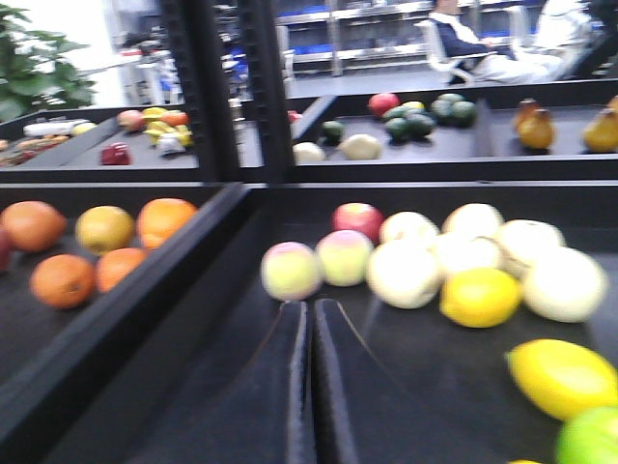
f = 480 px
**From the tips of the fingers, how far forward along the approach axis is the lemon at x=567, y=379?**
Approximately 0.218 m.

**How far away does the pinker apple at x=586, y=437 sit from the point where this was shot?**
About 0.329 m from the camera.

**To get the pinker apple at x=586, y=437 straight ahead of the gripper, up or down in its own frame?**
In the gripper's frame, pointing straight at the pinker apple at x=586, y=437 requires the gripper to move down.

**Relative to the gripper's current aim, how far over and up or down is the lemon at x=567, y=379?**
0.216 m to the right and 0.196 m down in the gripper frame.

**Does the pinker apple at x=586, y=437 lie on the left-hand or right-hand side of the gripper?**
My answer: right.

